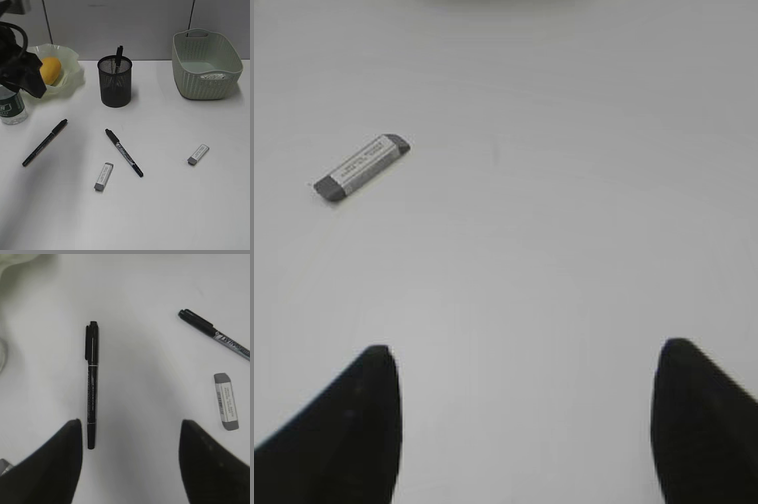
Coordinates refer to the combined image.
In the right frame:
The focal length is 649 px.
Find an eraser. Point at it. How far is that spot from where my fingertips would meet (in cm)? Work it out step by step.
Where the fingertips would meet: at (529, 394), depth: about 12.1 cm
Eraser: at (361, 168), depth: about 40.8 cm
Ahead = object depth - fingertip depth = 40.8 - 12.1 = 28.7 cm
Right of the fingertips: about -10.8 cm
Down from the fingertips: about -8.1 cm
Straight-line distance = sqrt(ahead^2 + right^2 + down^2) = sqrt(28.7^2 + (-10.8)^2 + (-8.1)^2) = 31.7 cm
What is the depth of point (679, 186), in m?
0.402
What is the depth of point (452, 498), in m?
0.324
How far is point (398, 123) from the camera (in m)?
0.437
